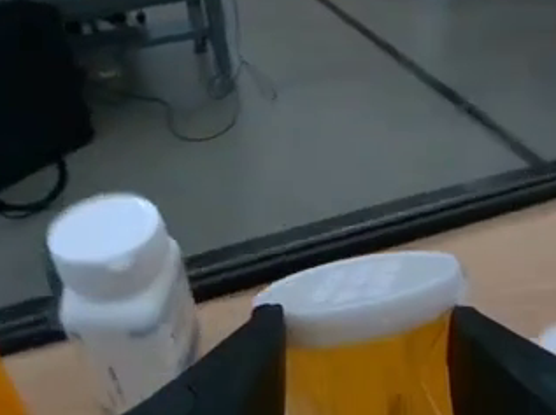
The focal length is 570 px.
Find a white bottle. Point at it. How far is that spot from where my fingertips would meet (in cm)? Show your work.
Where the fingertips would meet: pixel (370, 337), depth ≈ 11.0 cm
White bottle: pixel (128, 314), depth ≈ 19.8 cm
Ahead = object depth - fingertip depth = 19.8 - 11.0 = 8.8 cm
Right of the fingertips ≈ -7.6 cm
Down from the fingertips ≈ 0.8 cm
Distance = √(ahead² + right² + down²) = √(8.8² + (-7.6)² + 0.8²) = 11.7 cm
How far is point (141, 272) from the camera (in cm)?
19.7
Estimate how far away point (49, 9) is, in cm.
207.6
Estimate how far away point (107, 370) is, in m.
0.21
